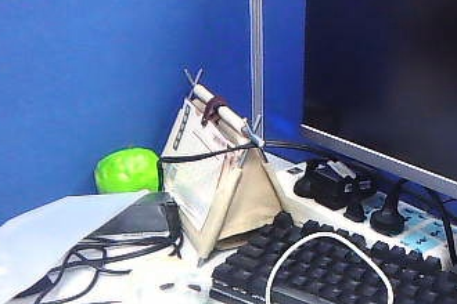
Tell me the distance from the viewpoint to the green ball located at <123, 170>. 74.3 centimetres
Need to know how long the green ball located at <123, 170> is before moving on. 7.3 centimetres
